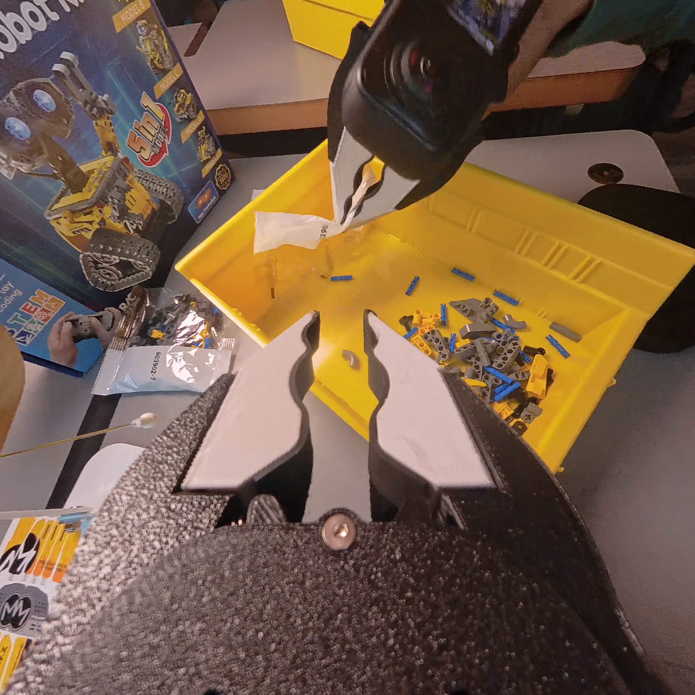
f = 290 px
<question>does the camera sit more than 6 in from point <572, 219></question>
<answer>Yes.</answer>
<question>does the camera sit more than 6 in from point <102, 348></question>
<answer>Yes.</answer>
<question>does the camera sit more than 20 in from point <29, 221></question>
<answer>No.</answer>
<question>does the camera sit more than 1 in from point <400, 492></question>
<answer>Yes.</answer>
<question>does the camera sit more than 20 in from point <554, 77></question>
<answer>No.</answer>
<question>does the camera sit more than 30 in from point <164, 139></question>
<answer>No.</answer>
